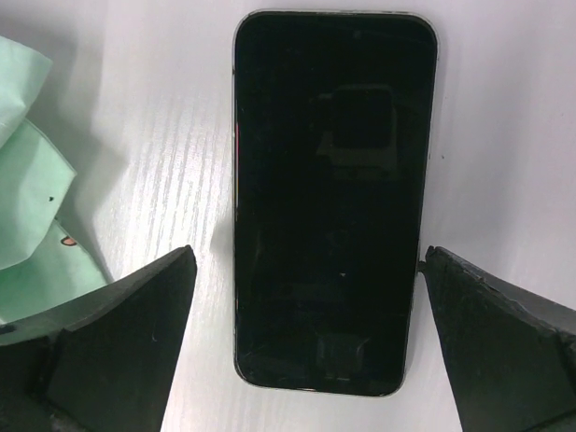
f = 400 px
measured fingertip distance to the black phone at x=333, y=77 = 0.064 m.
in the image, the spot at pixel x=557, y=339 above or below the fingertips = Below.
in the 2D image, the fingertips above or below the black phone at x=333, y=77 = Below.
